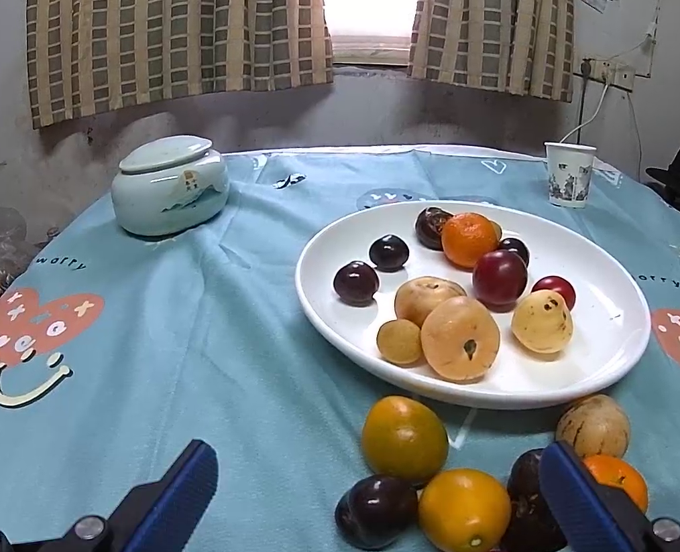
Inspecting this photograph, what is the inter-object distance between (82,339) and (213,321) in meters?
0.104

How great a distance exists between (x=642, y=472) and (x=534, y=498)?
0.306 ft

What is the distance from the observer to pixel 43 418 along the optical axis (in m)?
0.194

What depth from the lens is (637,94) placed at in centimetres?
100.6

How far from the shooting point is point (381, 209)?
0.372 metres

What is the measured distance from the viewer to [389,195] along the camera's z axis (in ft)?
1.616

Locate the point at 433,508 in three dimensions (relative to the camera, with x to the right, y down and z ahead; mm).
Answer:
(34, 86, 133)

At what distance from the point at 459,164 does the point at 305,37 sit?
58.7cm

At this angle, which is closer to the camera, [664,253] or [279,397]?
[279,397]

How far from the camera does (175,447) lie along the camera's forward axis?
18.6cm

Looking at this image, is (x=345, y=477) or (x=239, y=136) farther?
(x=239, y=136)

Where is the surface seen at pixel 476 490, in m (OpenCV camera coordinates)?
(0.050, 0.079, 0.132)

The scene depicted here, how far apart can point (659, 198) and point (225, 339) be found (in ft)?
2.165

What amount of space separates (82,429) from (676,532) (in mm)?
262

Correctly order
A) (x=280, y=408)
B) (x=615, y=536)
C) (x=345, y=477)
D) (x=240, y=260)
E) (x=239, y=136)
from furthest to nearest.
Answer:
(x=239, y=136)
(x=240, y=260)
(x=280, y=408)
(x=345, y=477)
(x=615, y=536)

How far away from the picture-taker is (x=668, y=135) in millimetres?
1051

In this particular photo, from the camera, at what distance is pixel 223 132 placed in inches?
42.54

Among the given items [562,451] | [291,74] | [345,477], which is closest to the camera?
[562,451]

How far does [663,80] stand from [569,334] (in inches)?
55.25

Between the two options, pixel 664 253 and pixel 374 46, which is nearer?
pixel 664 253

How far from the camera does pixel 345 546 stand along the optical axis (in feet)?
0.469

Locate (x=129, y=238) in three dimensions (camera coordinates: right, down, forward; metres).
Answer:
(-0.231, -0.047, 0.411)

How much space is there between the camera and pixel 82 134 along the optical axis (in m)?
1.023
